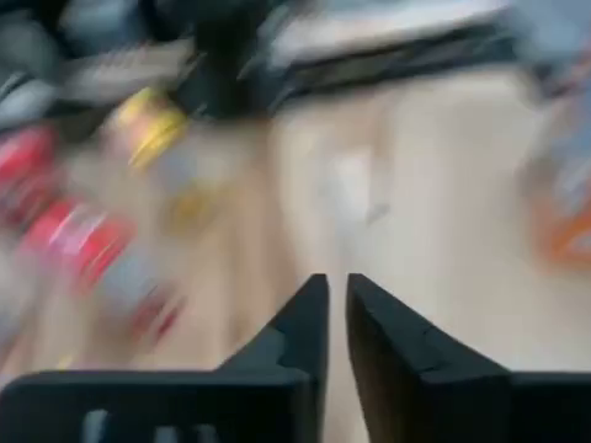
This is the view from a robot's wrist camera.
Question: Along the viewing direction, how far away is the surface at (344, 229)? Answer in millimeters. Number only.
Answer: 402

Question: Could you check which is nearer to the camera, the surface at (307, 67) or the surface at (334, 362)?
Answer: surface at (334, 362)

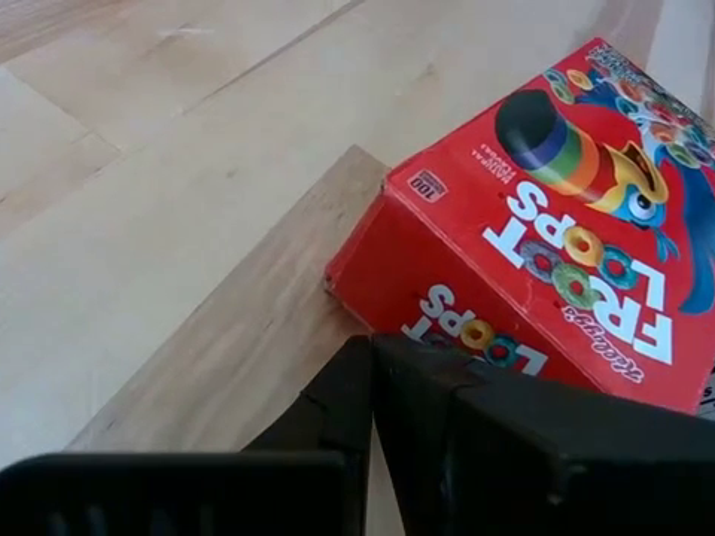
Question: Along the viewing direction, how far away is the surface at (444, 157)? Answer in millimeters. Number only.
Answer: 102

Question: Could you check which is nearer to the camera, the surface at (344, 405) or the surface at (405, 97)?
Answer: surface at (344, 405)

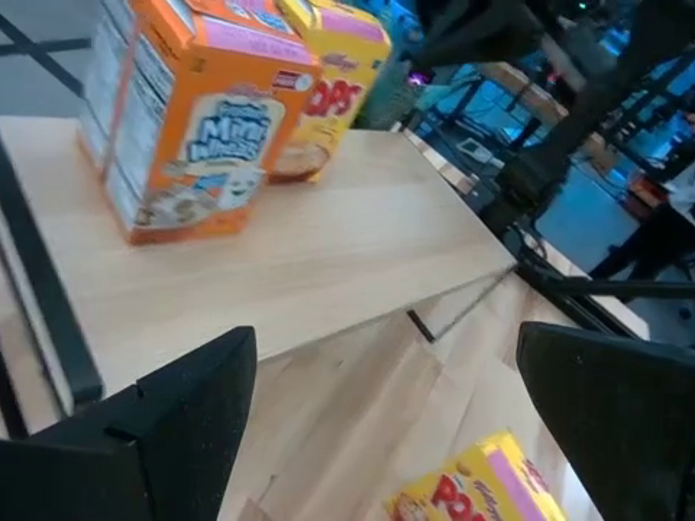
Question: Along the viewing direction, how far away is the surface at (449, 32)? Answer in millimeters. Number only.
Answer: 338

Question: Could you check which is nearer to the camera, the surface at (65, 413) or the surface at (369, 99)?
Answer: surface at (65, 413)

